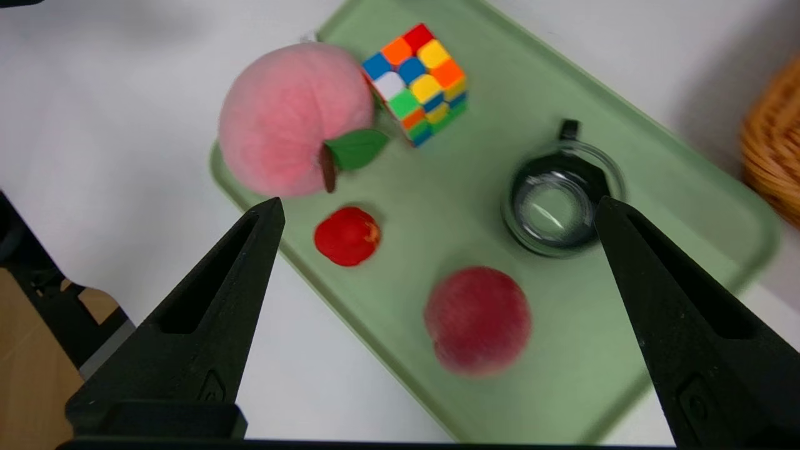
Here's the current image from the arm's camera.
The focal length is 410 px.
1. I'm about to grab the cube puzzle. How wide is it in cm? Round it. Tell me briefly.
My estimate is 6 cm.
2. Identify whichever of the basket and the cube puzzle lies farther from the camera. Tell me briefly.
I'd go with the cube puzzle.
